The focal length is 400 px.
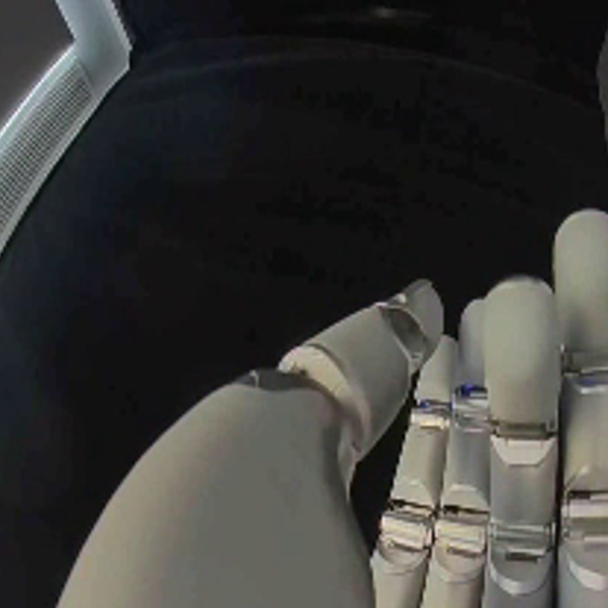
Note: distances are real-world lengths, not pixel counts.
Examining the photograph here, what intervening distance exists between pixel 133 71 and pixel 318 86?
0.943 m

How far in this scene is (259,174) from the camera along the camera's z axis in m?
0.955

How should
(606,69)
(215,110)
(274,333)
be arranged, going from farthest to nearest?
(215,110), (274,333), (606,69)

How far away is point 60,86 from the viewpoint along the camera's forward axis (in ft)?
4.726

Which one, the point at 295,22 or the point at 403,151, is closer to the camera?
the point at 403,151

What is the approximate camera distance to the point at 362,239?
0.781 m

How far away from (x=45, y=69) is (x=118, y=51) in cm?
31.3

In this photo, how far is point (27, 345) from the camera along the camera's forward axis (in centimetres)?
94.3

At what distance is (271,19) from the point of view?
131.3 cm

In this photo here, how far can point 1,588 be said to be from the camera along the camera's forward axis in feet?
2.085

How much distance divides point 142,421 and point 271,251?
0.374 m

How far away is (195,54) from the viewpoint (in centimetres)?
142.0

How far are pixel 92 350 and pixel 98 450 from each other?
0.209 m

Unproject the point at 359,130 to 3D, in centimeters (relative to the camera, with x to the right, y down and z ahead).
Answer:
(12.7, -33.7, 93.9)

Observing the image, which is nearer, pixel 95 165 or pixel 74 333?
pixel 74 333

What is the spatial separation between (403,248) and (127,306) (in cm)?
61.0

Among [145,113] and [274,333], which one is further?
[145,113]

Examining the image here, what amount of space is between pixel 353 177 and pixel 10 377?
0.962m

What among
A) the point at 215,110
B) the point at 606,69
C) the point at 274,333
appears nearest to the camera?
the point at 606,69

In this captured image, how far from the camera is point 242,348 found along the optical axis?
2.418ft

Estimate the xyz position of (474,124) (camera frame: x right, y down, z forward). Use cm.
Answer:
(38.0, -34.9, 86.1)

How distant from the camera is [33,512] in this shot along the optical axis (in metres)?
0.700

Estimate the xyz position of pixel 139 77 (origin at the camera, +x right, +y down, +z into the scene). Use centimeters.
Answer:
(-65.2, -75.7, 149.9)
